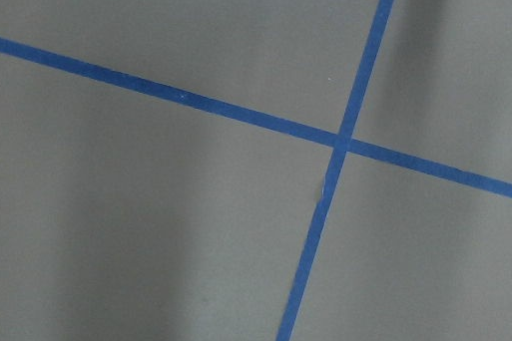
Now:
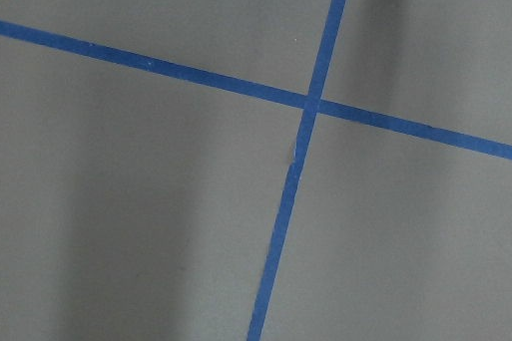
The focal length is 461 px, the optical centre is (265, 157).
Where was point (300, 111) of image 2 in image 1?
[330, 149]
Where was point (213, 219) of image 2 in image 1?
[238, 253]
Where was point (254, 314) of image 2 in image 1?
out of view
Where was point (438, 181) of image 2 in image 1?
[463, 224]
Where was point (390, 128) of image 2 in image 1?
[418, 169]
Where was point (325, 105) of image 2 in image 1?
[356, 144]
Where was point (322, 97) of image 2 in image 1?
[353, 136]
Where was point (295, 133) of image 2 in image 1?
[325, 170]
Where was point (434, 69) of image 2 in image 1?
[464, 113]
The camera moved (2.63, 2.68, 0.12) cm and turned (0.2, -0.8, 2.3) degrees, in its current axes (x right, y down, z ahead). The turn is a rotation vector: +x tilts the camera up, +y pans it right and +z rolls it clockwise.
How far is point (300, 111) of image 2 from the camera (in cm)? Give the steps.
Same point in image 1: (330, 149)
Lens distortion: small
Without the rotation = (330, 149) rotated by (-0.2, 0.8, -2.3) degrees = (336, 148)
Parallax in y = 148 - 111 = 37 px
Pixels from centre = 148 - 157 = -9 px
Depth = (focal length · move down - pixels from centre · move ahead) / parallax = (461 · 2.68 - (-9) · 0.12) / 37 = (1235.48 - (-1.08)) / 37 = 1236.56 / 37 = 33.4 cm
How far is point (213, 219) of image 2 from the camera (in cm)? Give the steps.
Same point in image 1: (238, 253)
Lens distortion: small
Without the rotation = (238, 253) rotated by (-0.2, 0.8, -2.3) degrees = (248, 255)
Parallax in y = 255 - 219 = 36 px
Pixels from centre = 255 - 157 = 98 px
Depth = (focal length · move down - pixels from centre · move ahead) / parallax = (461 · 2.68 - 98 · 0.12) / 36 = (1235.48 - 11.76) / 36 = 1223.72 / 36 = 34.0 cm
